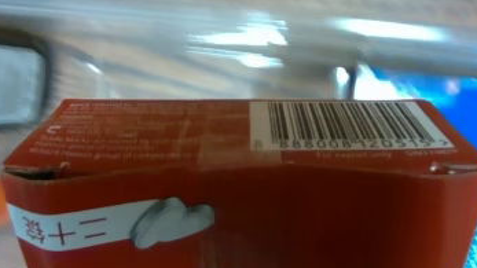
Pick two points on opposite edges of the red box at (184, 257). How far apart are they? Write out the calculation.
True size ~ 6.5 cm
Endpoints: (25, 257), (465, 257)
Size in the image = 465 - 25 = 440 px
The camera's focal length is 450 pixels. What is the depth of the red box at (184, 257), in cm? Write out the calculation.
Distance from the camera = focal length * true size / size in the image = 450 * 6.5 / 440 = 6.6 cm
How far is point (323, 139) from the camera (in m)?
0.07
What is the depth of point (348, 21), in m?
0.22
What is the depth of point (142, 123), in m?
0.08
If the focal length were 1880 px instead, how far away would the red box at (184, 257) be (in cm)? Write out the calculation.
Distance from the camera = focal length * true size / size in the image = 1880 * 6.5 / 440 = 27.8 cm
